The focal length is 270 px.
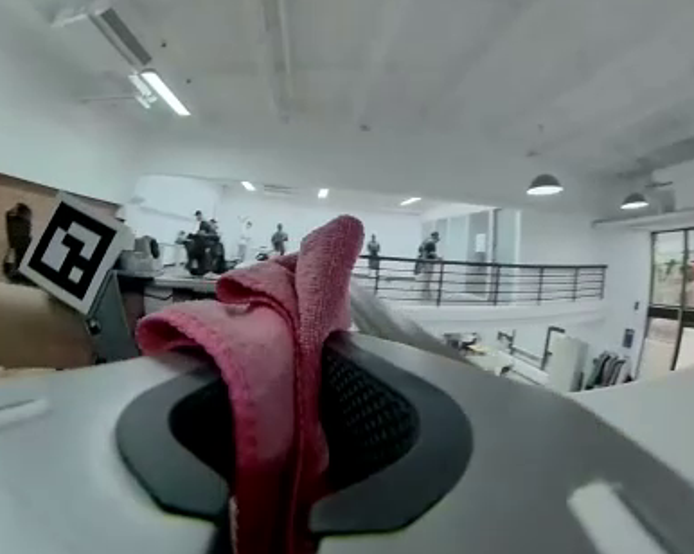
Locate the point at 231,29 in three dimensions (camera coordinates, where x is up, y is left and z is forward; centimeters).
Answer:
(256.8, 118.7, 190.7)

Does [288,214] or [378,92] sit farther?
[288,214]

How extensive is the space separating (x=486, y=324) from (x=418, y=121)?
3664 mm

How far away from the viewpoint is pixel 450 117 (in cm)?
369.6

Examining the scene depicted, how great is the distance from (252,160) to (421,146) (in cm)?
285.3

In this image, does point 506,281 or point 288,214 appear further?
point 288,214

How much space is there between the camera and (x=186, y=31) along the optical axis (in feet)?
5.951

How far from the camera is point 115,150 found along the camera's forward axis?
10.182ft

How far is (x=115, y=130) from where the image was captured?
9.709 feet

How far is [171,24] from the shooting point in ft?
5.465

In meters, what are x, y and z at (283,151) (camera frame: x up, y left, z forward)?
(1.993, 1.013, 3.942)

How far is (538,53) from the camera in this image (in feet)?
6.728

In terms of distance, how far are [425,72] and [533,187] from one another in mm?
2143

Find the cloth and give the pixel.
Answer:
(270, 344)

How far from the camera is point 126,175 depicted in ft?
11.526

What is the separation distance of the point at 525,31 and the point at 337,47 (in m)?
2.095

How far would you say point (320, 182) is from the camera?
4.167m

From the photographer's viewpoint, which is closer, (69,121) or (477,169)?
(69,121)
